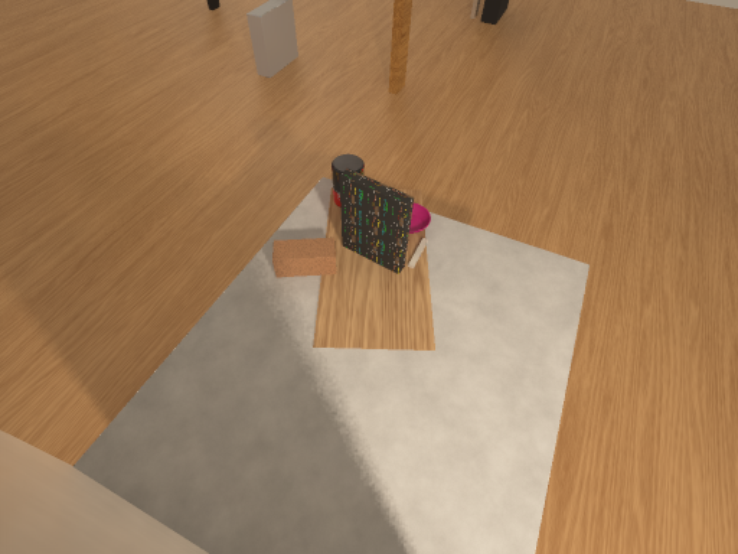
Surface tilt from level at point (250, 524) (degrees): 0
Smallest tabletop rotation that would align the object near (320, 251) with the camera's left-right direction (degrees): 5
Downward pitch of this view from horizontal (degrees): 52
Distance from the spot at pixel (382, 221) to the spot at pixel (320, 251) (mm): 144
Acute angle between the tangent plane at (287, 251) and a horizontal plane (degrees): 1
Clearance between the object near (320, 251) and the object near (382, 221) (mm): 29
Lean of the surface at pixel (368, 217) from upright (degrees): 0
